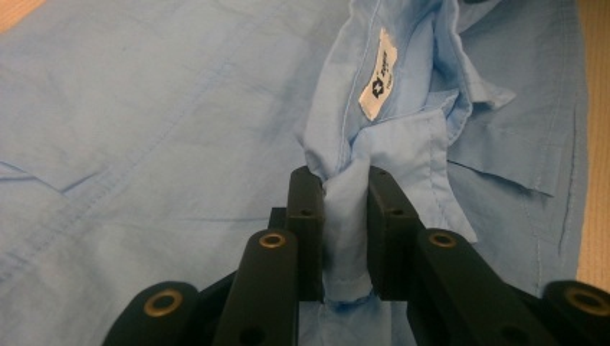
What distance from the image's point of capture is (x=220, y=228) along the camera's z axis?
11.3 centimetres

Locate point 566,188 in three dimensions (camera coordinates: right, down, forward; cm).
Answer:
(10.2, 0.6, 12.0)

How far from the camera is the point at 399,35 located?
0.106 m

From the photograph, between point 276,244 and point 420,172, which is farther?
point 420,172

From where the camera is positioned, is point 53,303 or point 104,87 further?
point 104,87

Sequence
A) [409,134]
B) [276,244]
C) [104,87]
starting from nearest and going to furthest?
[276,244] → [409,134] → [104,87]

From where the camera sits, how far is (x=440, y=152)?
0.327ft

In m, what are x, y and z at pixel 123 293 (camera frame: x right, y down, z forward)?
(-0.060, 0.040, 0.102)

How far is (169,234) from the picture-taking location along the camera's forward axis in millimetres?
111

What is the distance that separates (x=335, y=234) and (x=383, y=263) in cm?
1.7

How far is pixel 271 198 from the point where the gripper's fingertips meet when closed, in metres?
0.024

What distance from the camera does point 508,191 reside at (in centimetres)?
11.8

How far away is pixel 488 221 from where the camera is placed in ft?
0.357

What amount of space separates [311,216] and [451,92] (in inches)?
3.08

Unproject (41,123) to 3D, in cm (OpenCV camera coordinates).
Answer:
(-11.1, -2.1, 13.1)

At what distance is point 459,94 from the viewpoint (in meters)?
0.112

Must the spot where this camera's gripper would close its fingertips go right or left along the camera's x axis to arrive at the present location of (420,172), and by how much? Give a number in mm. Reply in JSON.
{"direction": "right", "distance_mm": 26}

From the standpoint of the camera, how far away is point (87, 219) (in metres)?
0.113

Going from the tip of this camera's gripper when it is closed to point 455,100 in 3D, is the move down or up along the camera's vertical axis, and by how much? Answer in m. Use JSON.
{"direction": "up", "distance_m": 0.033}

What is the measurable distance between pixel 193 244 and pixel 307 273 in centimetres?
5.4

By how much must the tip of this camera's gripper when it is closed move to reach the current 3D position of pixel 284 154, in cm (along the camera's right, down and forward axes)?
(-1.9, -1.4, 1.4)

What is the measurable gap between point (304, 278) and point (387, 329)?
3.1cm

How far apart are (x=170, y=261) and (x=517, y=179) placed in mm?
132

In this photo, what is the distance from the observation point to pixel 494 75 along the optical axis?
5.82 inches

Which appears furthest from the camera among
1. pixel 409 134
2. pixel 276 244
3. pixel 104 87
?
pixel 104 87

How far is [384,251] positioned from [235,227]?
6.0 centimetres

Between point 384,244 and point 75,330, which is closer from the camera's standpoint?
point 384,244
